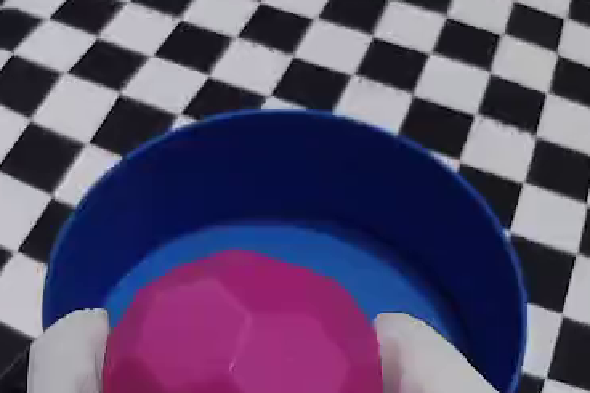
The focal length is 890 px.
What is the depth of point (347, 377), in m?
0.103
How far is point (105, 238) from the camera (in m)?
0.201
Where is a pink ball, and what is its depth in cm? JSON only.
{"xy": [241, 384], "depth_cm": 9.8}
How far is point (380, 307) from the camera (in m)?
0.221
